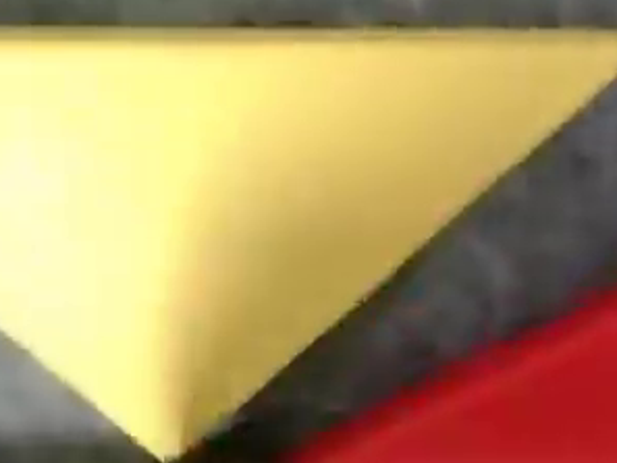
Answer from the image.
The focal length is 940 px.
> Quick one: depth of the spot at pixel [352, 131]?
~10cm
> Where along the depth axis is the red triangle at [549, 418], counting from the camera?
~11cm
> Is the gap between the camera and the spot at pixel [181, 59] smaller than 17cm? Yes or no?
yes
> How far does the camera sit from the spot at pixel [339, 283]?
~11cm
> What's the depth of the spot at pixel [156, 44] in this frame?
~10cm
